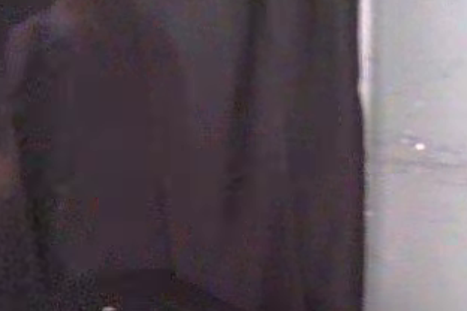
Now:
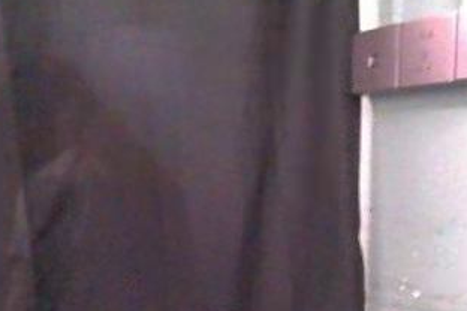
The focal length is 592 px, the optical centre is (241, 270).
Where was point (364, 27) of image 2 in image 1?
out of view
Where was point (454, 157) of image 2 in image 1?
out of view
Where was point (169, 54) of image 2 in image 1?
out of view
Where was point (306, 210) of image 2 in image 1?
[302, 60]
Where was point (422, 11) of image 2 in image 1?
out of view
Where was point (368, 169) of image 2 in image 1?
[370, 13]
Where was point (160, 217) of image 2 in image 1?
[146, 71]
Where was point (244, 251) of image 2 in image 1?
[237, 108]
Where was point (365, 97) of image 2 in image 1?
out of view
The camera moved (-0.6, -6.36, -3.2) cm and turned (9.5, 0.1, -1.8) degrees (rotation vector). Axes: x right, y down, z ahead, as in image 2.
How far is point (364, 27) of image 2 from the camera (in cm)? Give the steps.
Same point in image 1: out of view, so can't triangulate
Estimated depth ≈ 88.6 cm
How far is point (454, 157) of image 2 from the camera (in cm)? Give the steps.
Same point in image 1: out of view, so can't triangulate
Estimated depth ≈ 81.5 cm
